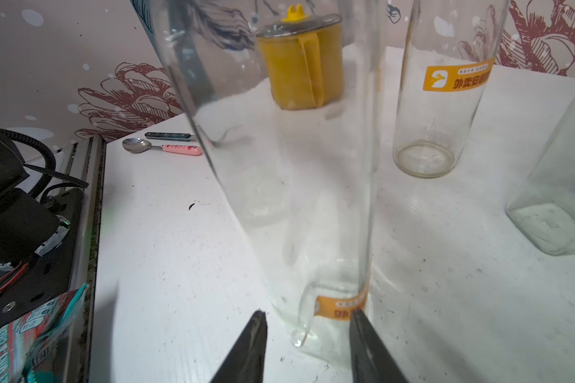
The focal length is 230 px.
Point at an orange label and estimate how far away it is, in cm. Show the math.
Pixel: (456, 78)
Endpoints: (424, 81), (490, 72)
Apparent size = sqrt((490 - 424)**2 + (81 - 72)**2) = 67 px
Real size ~ 5.3 cm
Depth = focal length * real size / apparent size = 230 * 5.3 / 67 = 18.2 cm
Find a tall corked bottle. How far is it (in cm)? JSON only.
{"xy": [570, 207], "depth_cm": 20.5}
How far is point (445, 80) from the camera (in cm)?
19.2
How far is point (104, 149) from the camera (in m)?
0.462
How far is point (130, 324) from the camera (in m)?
0.203
